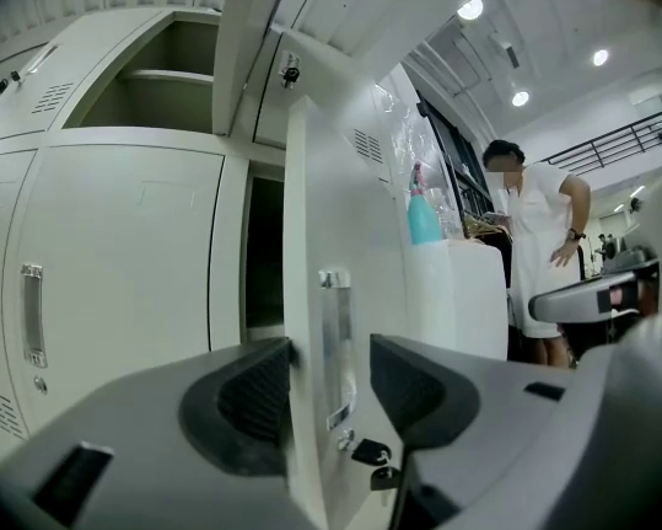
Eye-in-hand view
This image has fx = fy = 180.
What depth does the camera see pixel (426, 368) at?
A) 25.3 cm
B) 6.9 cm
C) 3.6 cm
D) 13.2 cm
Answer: B) 6.9 cm
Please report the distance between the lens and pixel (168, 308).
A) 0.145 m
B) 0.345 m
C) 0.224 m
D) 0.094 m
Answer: A) 0.145 m
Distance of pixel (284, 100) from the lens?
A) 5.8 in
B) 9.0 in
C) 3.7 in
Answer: B) 9.0 in
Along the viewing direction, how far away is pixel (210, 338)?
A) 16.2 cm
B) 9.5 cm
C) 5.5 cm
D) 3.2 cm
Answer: A) 16.2 cm
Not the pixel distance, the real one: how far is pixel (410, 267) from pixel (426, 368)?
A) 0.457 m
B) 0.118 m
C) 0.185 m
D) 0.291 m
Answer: D) 0.291 m
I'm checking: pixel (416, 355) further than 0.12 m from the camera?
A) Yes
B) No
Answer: B) No
